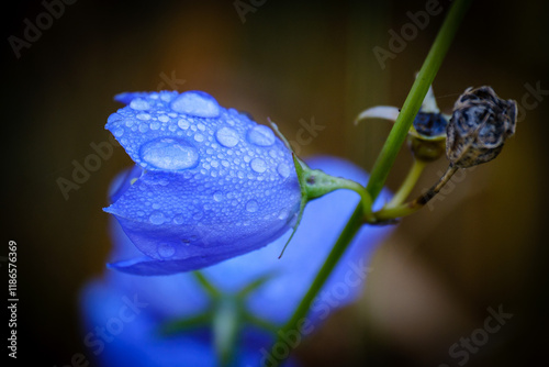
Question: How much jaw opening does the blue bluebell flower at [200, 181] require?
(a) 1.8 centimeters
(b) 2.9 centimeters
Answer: a

